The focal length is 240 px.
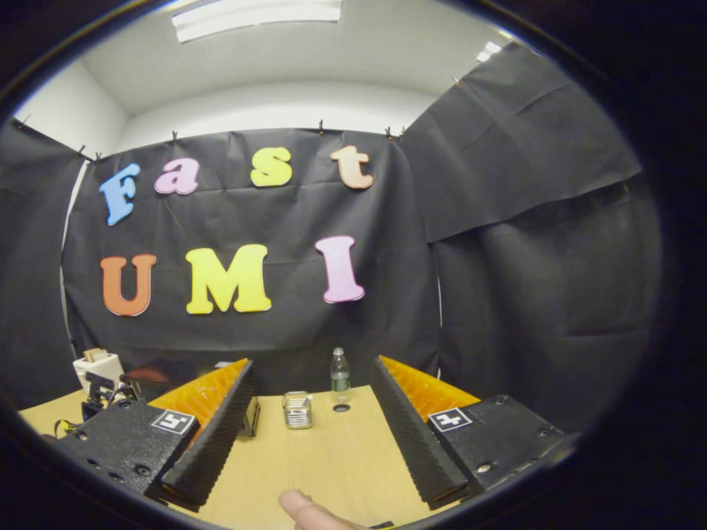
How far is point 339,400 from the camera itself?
66.7 cm

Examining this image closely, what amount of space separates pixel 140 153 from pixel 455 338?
190.6 centimetres

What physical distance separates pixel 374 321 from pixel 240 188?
35.36 inches

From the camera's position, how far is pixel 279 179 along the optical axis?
1.00m

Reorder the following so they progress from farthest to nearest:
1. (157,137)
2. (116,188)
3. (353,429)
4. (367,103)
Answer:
1. (367,103)
2. (157,137)
3. (116,188)
4. (353,429)

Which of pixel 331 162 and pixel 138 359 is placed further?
pixel 331 162

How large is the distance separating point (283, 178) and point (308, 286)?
58.6cm

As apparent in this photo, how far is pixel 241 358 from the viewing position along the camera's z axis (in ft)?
2.52

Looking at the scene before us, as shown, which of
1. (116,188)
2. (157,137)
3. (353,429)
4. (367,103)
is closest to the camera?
(353,429)

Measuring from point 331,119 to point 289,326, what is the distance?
135.4 cm

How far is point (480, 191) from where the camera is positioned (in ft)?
2.65

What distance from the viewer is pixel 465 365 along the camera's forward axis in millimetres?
873

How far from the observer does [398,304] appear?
1025 millimetres

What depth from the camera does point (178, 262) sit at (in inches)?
30.51

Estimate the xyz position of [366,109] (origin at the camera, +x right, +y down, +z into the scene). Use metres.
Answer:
(0.162, -1.268, 1.351)

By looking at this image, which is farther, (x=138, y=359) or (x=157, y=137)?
(x=157, y=137)

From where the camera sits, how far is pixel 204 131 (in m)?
0.92

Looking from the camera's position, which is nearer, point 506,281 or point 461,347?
point 506,281

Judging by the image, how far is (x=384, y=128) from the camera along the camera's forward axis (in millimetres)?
1311

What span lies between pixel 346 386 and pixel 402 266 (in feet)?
2.08

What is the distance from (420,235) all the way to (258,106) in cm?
135.9

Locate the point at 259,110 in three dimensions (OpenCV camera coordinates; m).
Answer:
(-0.524, -1.127, 1.090)

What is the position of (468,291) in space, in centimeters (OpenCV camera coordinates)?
(49.5, 12.0, 91.6)
